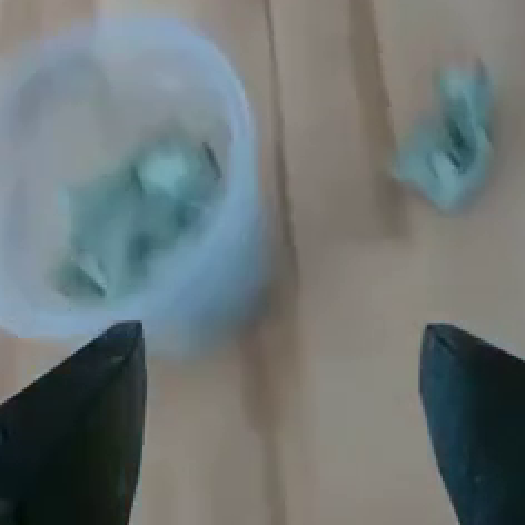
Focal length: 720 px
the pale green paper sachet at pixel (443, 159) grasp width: 2.9cm.
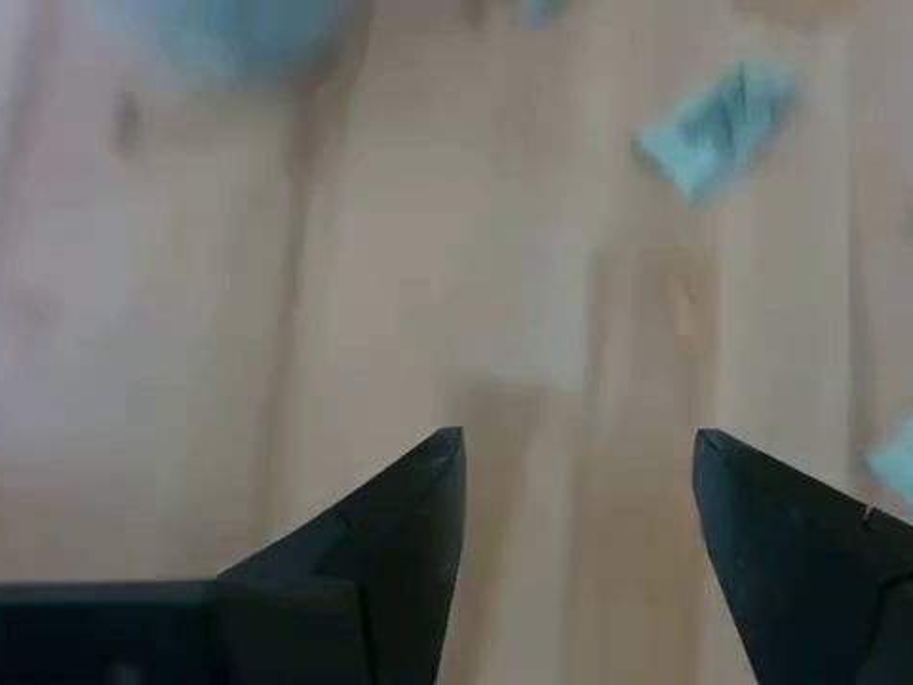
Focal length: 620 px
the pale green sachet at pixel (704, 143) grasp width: 3.1cm.
